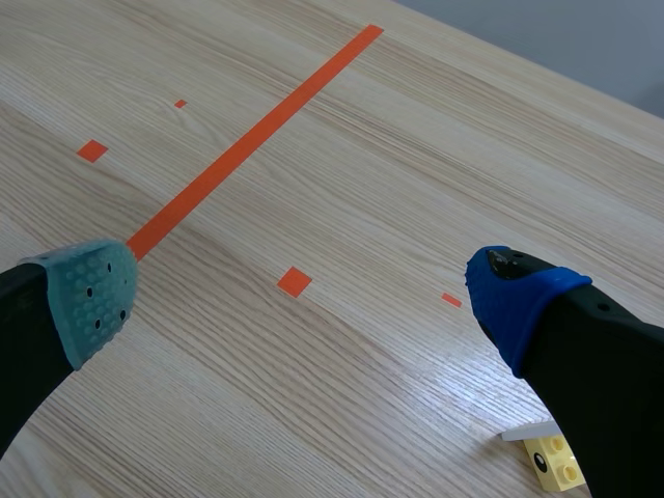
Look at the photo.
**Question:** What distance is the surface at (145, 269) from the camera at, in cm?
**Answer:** 30.1 centimeters.

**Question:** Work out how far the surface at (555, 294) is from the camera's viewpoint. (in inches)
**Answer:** 3.3 inches.

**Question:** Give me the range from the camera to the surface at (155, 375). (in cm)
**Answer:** 26.5 centimeters.

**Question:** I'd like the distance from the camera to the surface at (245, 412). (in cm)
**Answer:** 25.9 centimeters.

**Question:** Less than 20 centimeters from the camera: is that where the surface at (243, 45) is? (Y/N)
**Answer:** N.

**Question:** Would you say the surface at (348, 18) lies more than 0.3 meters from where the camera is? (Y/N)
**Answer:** Y.

